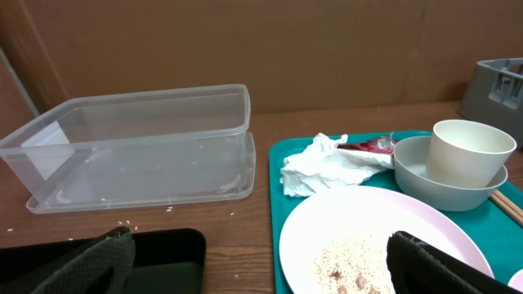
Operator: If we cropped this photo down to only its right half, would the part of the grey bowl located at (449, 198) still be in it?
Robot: yes
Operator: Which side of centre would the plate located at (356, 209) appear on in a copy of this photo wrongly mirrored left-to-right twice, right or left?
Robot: right
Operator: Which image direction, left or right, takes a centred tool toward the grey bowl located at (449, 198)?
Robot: right
